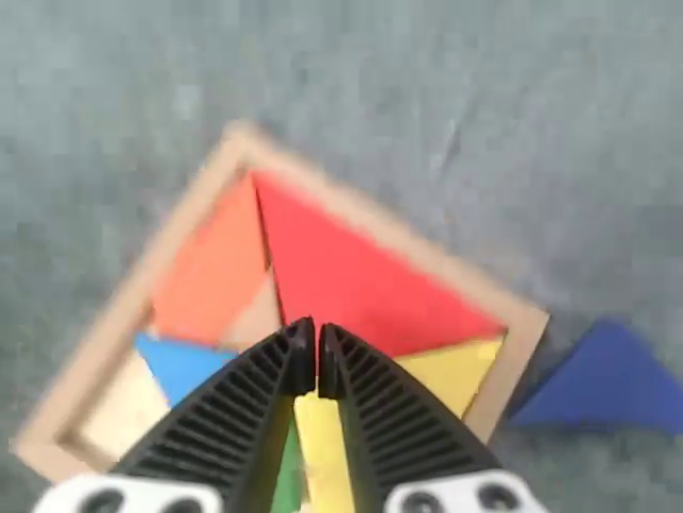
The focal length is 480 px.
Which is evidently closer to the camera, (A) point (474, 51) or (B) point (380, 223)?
(B) point (380, 223)

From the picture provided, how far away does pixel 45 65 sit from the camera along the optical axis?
18.0cm

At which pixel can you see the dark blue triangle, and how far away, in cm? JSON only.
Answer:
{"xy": [602, 385], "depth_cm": 15.1}

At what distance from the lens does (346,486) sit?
0.143 meters

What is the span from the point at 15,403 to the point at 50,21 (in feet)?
0.455

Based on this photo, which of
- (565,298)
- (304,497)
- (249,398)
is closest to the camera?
(249,398)

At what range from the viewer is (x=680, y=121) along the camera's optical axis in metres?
0.177

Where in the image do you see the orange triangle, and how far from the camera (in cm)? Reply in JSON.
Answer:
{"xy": [213, 275], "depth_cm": 15.5}

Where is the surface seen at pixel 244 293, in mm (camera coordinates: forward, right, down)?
(153, -29, 13)

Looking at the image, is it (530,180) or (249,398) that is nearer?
(249,398)

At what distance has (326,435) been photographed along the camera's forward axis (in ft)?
0.477

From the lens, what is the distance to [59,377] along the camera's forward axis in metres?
0.157

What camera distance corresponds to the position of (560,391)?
0.496ft

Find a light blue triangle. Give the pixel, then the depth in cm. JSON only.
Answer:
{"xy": [184, 362], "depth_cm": 14.4}

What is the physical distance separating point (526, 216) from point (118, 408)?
0.149 m

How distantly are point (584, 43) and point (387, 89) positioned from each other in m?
0.077

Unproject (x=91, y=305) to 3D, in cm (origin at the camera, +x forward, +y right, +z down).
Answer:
(16.2, -8.1, 1.8)

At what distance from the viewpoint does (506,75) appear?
180mm

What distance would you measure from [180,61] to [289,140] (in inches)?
2.02

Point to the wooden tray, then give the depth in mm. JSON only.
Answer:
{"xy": [511, 369], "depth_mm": 151}

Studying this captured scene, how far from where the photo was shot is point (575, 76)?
7.10 inches

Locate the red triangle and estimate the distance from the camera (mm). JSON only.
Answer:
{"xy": [352, 279], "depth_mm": 155}
